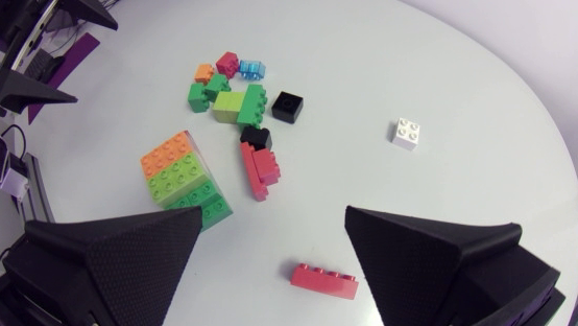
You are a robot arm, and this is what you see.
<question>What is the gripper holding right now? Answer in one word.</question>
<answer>Nothing</answer>
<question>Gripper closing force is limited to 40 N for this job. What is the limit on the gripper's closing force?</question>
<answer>40 N</answer>
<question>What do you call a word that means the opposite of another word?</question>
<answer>An antonym</answer>
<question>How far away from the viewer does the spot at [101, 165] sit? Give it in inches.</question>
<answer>11.7 in</answer>
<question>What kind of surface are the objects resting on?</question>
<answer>A pale, smooth tabletop</answer>
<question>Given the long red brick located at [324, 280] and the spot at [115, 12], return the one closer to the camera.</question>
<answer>the long red brick located at [324, 280]</answer>
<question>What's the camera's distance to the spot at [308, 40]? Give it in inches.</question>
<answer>15.0 in</answer>
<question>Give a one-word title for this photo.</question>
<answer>Bricks</answer>
